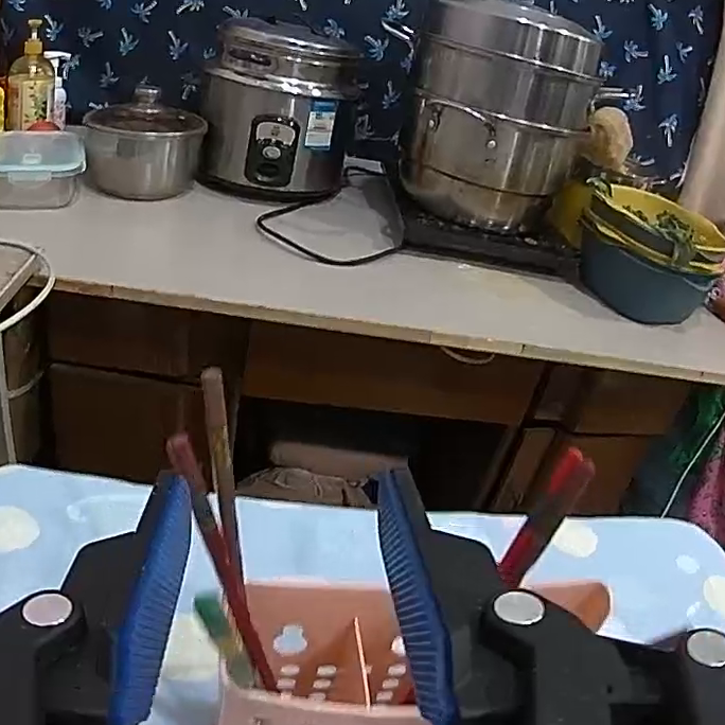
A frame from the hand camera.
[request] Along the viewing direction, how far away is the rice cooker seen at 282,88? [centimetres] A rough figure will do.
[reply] Estimated at 91 cm.
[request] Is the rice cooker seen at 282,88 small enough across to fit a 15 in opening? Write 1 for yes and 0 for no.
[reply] 1
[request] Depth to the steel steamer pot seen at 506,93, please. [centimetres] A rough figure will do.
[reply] The steel steamer pot seen at 506,93 sits about 79 cm away.
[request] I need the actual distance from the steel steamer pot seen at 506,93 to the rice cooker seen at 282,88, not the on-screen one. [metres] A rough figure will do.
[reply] About 0.32 m apart.
